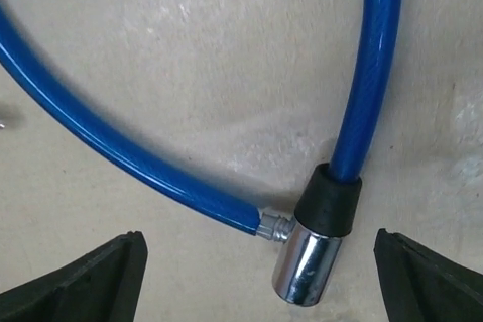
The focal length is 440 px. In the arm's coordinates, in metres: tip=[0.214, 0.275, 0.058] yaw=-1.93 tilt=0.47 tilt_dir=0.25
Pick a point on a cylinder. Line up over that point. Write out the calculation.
Cylinder: at (308, 262)
Where the gripper would land: (293, 202)
Gap right in the picture ≈ 0.010 m
Gap up in the picture ≈ -0.016 m
Picture right, in the arm's axes = (cos(yaw), sin(yaw)) = (cos(-1.93), sin(-1.93)) = (-0.352, -0.936)
Picture up, in the arm's axes = (-sin(yaw), cos(yaw)) = (0.936, -0.352)
Move = gap right × picture right + gap up × picture up = 0.010 × (-0.352, -0.936) + (-0.016) × (0.936, -0.352) = (-0.018, -0.004) m
Target = tip + move = (0.214, 0.275) + (-0.018, -0.004) = (0.196, 0.271) m
Distance to move = √((-0.018)² + (-0.004)²) = 0.018 m
Lined up before moving (within 0.02 m)? 0.018 < 0.02, so yes
